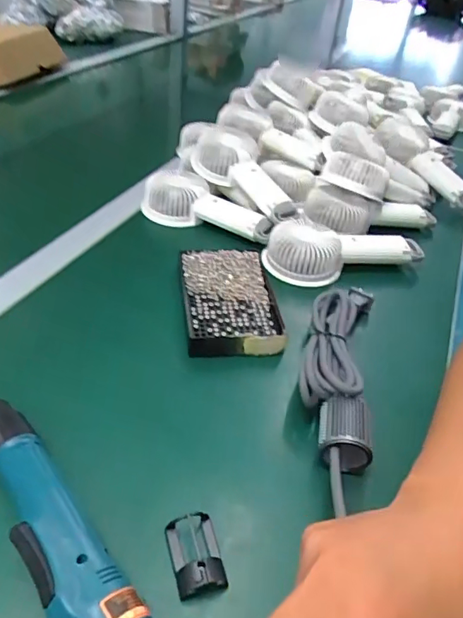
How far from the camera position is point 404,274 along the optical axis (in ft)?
1.887

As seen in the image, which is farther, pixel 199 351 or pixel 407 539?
pixel 199 351

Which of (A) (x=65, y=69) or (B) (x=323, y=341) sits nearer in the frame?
(B) (x=323, y=341)

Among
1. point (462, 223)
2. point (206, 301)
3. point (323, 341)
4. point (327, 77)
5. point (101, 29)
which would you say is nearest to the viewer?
point (323, 341)

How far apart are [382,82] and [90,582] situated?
107.7 centimetres

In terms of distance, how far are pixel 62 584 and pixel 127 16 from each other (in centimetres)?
142.8

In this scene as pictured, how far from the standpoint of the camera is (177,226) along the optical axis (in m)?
0.601

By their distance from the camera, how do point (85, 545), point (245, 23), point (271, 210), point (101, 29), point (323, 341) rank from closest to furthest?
point (85, 545) < point (323, 341) < point (271, 210) < point (101, 29) < point (245, 23)

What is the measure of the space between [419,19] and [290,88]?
1849 millimetres

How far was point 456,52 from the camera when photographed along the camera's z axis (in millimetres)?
2060

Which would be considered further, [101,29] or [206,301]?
[101,29]

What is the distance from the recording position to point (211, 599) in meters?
0.289

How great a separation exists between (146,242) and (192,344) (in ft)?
0.648

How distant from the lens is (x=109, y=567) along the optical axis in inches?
10.56

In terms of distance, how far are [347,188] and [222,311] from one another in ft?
0.770

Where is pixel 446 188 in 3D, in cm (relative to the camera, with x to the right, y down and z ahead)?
(32.3, -18.1, 72.7)

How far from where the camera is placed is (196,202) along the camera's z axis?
584mm

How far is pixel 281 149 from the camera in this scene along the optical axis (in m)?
0.671

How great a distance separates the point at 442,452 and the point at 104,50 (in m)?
1.199

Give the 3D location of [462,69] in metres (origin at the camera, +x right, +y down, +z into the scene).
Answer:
(1.005, -1.041, 2.095)

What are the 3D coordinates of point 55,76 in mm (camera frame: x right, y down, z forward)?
(-366, -485, 1000)

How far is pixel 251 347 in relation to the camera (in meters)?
0.437

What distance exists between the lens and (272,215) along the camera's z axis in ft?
1.905
